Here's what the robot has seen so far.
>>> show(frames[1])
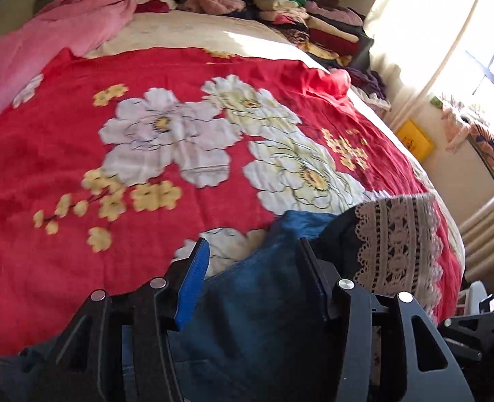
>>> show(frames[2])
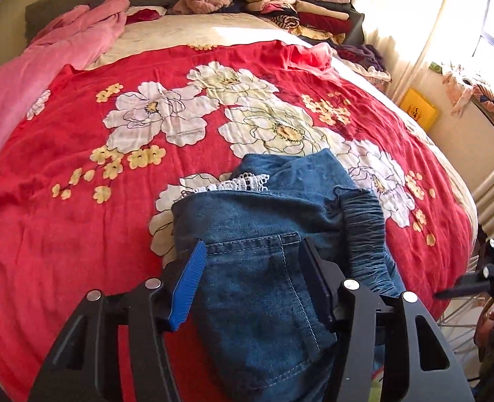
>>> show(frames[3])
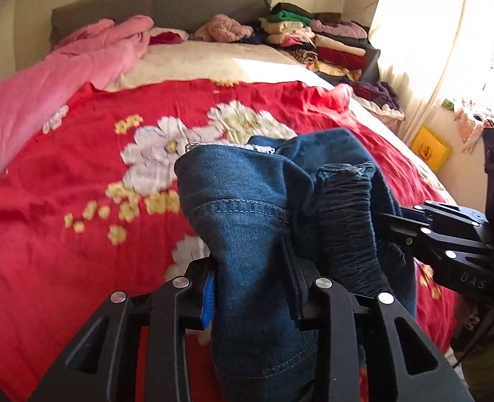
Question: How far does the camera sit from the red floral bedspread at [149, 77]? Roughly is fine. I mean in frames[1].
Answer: 24 cm.

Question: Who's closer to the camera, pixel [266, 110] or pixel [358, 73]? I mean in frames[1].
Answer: Pixel [266, 110].

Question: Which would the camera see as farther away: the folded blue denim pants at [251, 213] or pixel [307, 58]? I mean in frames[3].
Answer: Pixel [307, 58].

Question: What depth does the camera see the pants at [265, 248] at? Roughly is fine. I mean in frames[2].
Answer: 13 cm.

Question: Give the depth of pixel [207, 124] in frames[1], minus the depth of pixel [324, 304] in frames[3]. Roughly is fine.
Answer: 17 cm.

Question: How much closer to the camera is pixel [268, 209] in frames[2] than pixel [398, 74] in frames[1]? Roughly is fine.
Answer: 102 cm.

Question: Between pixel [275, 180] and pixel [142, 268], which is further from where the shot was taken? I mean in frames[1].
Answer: Pixel [275, 180].

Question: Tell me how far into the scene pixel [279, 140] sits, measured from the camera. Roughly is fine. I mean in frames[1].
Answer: 26 cm.

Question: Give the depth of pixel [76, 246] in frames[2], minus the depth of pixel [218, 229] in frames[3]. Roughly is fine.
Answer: 5 cm.

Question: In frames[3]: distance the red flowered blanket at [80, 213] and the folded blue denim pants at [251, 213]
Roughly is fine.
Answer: 21 cm.

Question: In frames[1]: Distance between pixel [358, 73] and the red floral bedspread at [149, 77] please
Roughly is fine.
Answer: 161 cm.

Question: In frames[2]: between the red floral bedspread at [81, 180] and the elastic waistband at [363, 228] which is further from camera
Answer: The red floral bedspread.

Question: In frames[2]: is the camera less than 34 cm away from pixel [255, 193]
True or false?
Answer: True.

